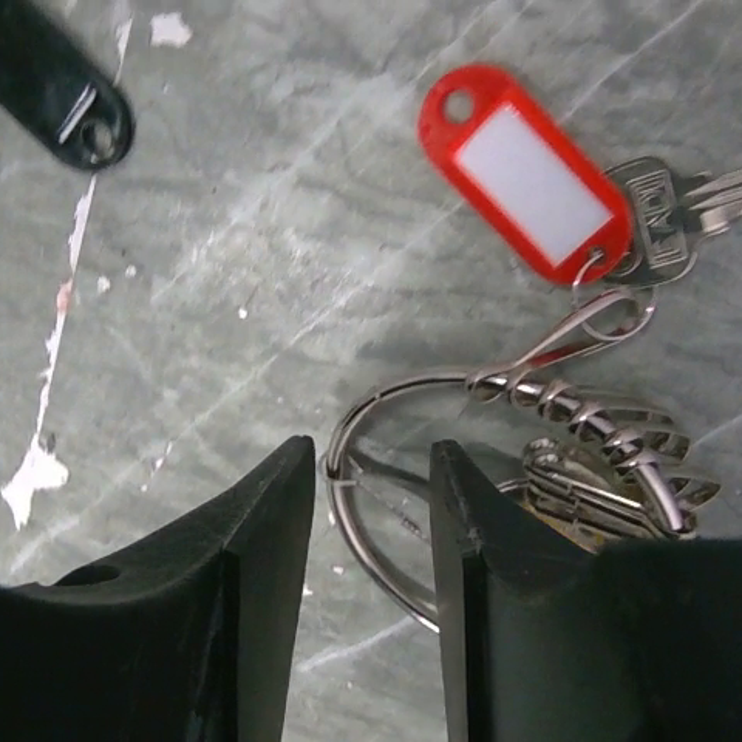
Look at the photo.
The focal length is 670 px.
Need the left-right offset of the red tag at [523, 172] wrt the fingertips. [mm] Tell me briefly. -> Maybe 30 mm right.
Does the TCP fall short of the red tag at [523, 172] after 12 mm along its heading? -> Yes
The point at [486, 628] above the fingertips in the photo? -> No.
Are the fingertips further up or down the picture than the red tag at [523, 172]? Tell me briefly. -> The fingertips are further down in the picture.
